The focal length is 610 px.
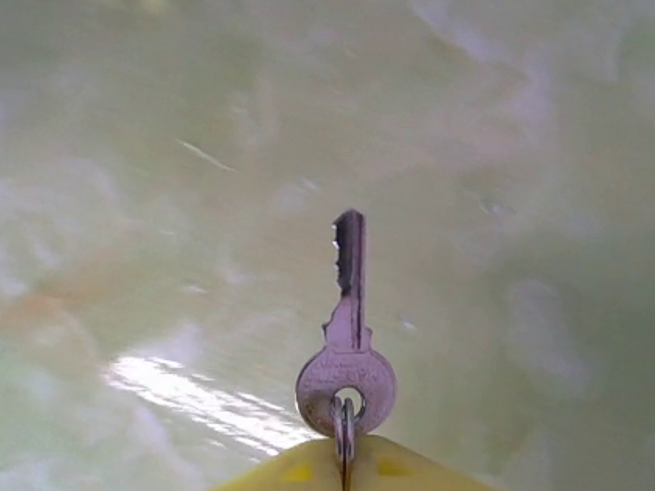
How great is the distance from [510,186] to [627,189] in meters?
0.02

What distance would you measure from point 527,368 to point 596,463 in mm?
23

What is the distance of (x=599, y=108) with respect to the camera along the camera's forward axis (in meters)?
0.12

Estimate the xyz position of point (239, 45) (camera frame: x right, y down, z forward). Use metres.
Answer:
(-0.022, -0.049, 0.149)

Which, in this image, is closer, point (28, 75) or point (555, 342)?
point (555, 342)

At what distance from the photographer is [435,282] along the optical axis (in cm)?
13.4

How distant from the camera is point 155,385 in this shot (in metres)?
0.15

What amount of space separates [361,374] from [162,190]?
0.08 m

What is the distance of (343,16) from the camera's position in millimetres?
141

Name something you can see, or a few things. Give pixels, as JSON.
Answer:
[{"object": "thin grey metal key", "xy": [350, 324]}]

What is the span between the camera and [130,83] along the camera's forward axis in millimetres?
158

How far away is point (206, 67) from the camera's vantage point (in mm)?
152

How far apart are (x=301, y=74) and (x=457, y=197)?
4.7 cm

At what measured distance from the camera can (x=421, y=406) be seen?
134 mm

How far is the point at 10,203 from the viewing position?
16.9 cm

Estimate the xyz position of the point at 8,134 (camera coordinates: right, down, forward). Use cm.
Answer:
(-9.0, -3.1, 17.0)

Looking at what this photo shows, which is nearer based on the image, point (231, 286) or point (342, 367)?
point (342, 367)
